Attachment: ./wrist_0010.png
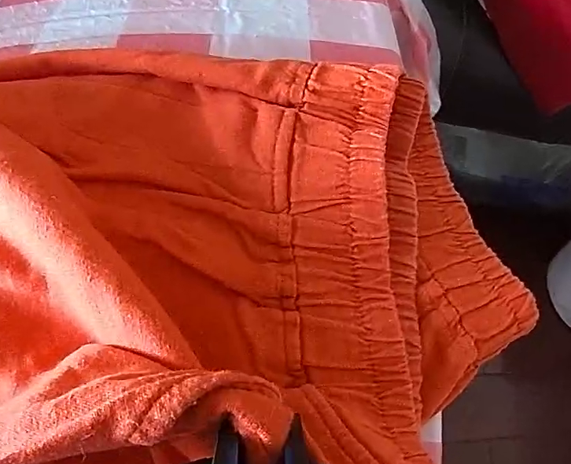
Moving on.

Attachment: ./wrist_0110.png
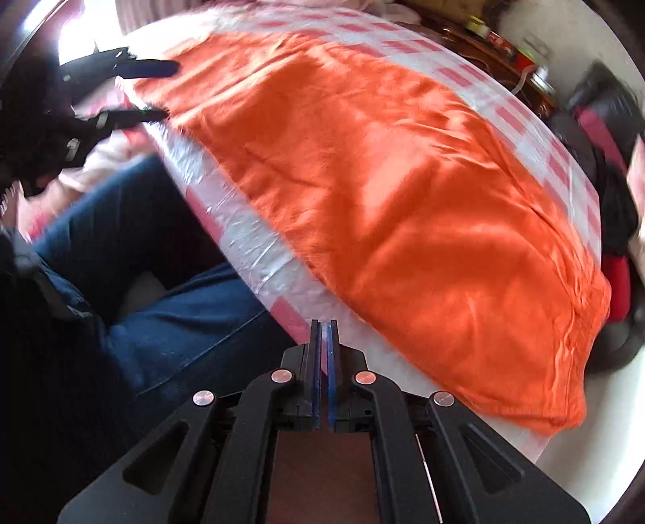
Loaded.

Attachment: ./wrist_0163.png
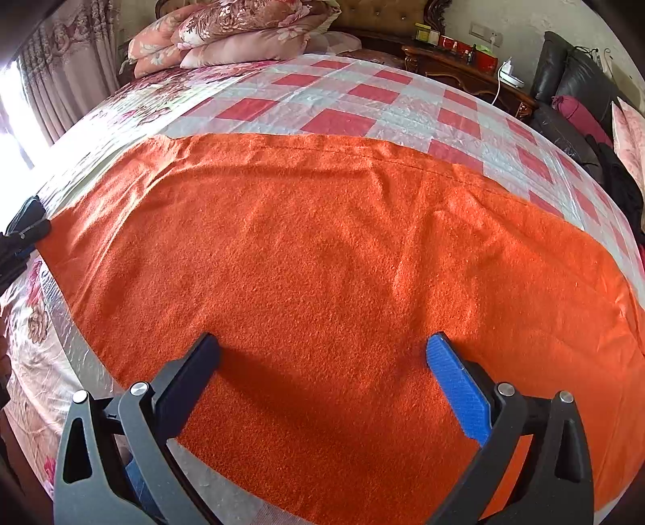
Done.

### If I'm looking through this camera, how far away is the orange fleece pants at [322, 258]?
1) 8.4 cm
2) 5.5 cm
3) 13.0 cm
3

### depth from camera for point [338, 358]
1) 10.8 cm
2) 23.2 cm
1

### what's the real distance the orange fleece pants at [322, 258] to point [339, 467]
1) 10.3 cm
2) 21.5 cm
1

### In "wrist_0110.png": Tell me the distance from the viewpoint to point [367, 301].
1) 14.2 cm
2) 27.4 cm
1

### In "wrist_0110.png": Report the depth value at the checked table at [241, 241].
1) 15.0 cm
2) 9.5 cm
1

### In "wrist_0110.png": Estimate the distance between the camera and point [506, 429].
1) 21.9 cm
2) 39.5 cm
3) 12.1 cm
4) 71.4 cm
3

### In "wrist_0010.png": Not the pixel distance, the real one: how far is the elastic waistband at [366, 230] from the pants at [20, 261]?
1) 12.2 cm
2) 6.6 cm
1

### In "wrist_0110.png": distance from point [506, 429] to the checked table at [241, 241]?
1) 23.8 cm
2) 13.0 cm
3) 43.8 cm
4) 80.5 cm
1

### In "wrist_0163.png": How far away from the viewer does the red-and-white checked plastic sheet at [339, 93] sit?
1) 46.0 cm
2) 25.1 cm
2

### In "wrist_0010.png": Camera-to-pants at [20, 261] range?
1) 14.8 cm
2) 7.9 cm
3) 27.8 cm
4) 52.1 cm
1

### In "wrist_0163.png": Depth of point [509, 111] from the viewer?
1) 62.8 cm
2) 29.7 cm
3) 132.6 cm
1

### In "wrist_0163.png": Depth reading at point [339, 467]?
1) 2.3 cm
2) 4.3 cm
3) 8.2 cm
3

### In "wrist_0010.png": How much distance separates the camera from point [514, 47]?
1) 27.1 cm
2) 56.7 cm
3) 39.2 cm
2

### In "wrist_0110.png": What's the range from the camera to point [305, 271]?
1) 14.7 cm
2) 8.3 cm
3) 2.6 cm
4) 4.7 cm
1

